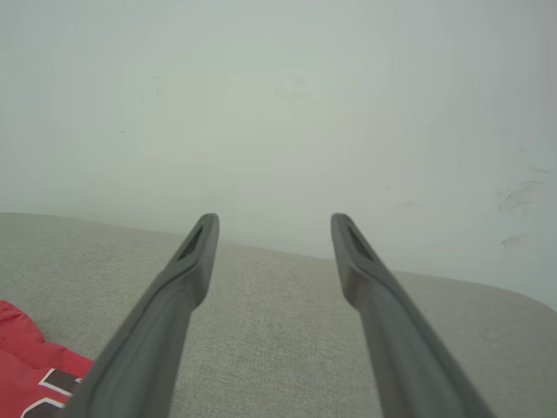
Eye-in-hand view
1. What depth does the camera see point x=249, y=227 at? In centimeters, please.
65.7 centimeters
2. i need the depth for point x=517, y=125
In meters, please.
0.490 meters
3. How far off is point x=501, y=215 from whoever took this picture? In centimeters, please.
54.5 centimeters
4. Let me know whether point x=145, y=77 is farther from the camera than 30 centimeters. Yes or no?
Yes
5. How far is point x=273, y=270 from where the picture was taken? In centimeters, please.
42.7 centimeters
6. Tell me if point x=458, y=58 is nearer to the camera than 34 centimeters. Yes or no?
No
